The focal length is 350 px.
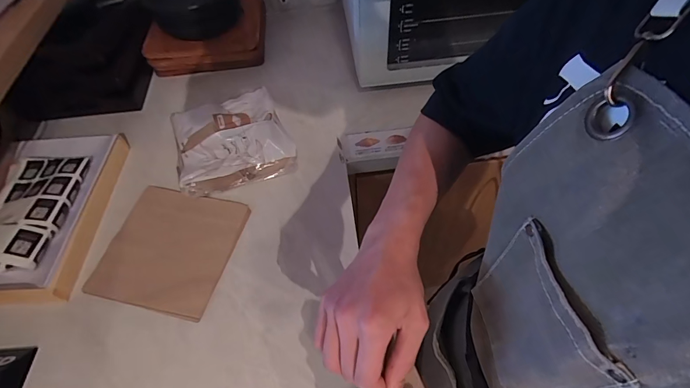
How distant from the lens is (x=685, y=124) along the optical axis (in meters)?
0.169

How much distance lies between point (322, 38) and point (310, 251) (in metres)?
0.748

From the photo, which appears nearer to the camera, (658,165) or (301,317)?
(658,165)

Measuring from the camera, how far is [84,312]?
0.539 m

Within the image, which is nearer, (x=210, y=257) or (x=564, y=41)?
(x=564, y=41)

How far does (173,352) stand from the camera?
50.5 centimetres

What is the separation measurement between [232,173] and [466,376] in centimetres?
47.5

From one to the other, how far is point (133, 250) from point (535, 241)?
23.71 inches

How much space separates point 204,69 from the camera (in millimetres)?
843

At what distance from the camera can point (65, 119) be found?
2.579ft

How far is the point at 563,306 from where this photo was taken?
21.6cm

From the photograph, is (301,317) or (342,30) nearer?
(301,317)

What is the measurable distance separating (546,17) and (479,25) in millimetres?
445

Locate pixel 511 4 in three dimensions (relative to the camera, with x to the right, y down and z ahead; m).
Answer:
(0.336, -0.382, 0.711)

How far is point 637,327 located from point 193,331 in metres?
0.517

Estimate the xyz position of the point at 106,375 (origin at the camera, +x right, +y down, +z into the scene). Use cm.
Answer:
(-33.3, 25.4, 49.5)

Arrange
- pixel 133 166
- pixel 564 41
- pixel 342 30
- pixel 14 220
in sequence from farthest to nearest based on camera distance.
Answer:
pixel 342 30, pixel 133 166, pixel 14 220, pixel 564 41

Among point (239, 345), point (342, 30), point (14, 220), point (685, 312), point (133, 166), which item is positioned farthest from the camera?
point (342, 30)

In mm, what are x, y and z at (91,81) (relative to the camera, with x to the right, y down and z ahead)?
(-521, -230, 725)

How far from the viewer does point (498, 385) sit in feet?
1.000

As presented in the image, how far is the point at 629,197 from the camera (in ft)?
0.625

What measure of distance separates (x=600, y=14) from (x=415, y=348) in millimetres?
353

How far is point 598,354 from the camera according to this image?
198mm
